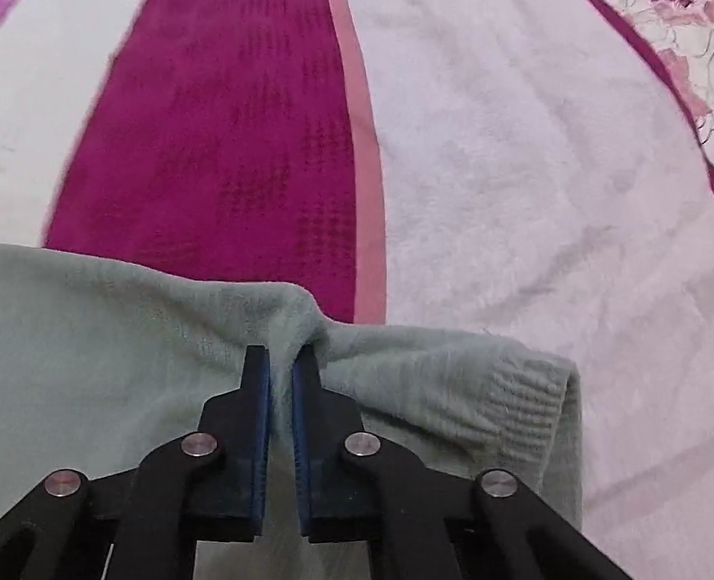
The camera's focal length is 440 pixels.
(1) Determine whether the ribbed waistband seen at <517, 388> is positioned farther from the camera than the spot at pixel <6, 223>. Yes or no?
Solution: no
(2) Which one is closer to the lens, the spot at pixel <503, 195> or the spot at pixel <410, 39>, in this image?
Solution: spot at pixel <503, 195>
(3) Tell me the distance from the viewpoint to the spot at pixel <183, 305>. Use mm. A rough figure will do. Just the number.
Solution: 161
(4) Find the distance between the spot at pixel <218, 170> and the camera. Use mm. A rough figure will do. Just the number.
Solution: 206
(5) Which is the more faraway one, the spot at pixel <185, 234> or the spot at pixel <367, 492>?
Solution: spot at pixel <185, 234>
